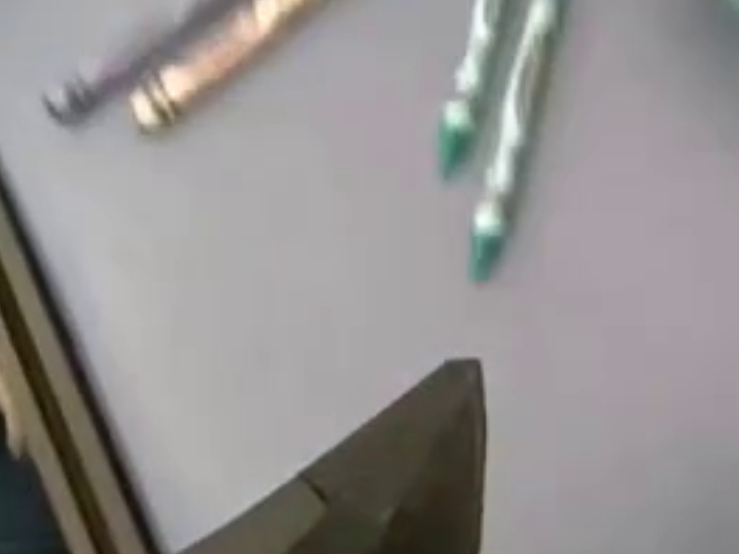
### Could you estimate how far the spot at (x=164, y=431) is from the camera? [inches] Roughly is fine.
11 in

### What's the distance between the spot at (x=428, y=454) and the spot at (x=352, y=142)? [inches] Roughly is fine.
8 in

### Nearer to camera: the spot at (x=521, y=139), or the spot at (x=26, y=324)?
the spot at (x=521, y=139)

